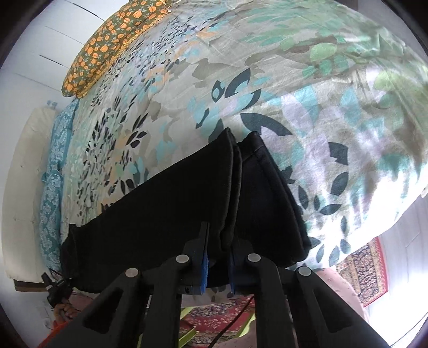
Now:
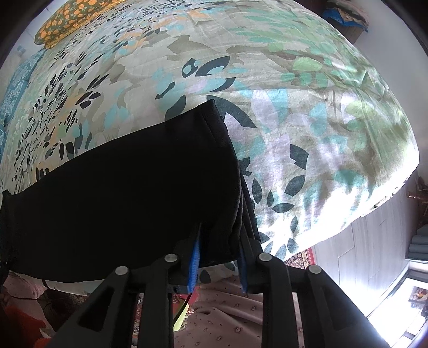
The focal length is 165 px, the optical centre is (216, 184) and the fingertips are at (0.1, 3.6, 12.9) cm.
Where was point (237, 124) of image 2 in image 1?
[274, 134]
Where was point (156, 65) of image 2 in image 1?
[188, 96]
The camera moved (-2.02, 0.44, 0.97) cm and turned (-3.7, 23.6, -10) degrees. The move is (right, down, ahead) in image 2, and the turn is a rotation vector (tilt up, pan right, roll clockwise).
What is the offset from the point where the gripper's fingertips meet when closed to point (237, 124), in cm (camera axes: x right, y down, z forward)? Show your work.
Match in image 1: (274, 134)
Lens distortion: too large to triangulate
Depth ≈ 15.8 cm
Right of the camera ≈ 2.2 cm
Down from the camera ≈ -6.1 cm
From the fingertips = (right, down, depth) - fingertips = (2.2, -6.1, 15.8) - (0.1, 3.6, 12.9) = (2.1, -9.7, 2.9) cm
Is that point where the fingertips would close? no
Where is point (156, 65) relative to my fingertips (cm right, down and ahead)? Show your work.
Match in image 1: (188, 96)
Lens distortion: too large to triangulate
Depth ≈ 18.6 cm
Right of the camera ≈ -8.9 cm
Down from the camera ≈ -17.5 cm
From the fingertips = (right, down, depth) - fingertips = (-8.9, -17.5, 18.6) - (0.1, 3.6, 12.9) = (-9.0, -21.1, 5.7) cm
Is that point where the fingertips would close? no
